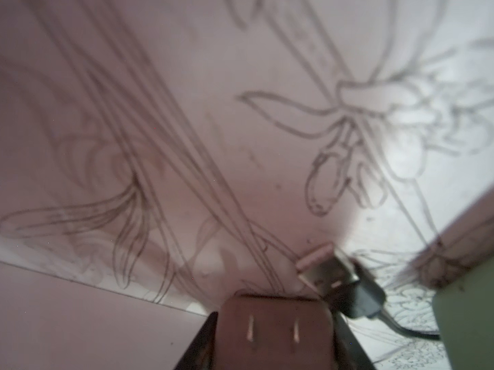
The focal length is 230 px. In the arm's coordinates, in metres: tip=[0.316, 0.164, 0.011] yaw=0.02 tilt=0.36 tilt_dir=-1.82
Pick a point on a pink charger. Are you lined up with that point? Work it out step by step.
Pink charger: at (271, 344)
Going straight down, the gripper lands at: (276, 309)
Gap right in the picture ≈ 0.000 m
Gap up in the picture ≈ 0.017 m (measured parallel to the ground, though from here the point appears below the landing spot)
Picture right, in the arm's axes = (cos(yaw), sin(yaw)) = (cos(0.02), sin(0.02)) = (1.000, 0.020)
Picture up, in the arm's axes = (-sin(yaw), cos(yaw)) = (-0.020, 1.000)
Move = gap right × picture right + gap up × picture up = 0.000 × (1.000, 0.020) + 0.017 × (-0.020, 1.000) = (0.000, 0.017) m
Goal = tip + move = (0.316, 0.164) + (0.000, 0.017) = (0.316, 0.181) m
Distance to move = √(0.000² + 0.017²) = 0.017 m
Lined up (within 0.02 m)? 0.017 < 0.02, so yes
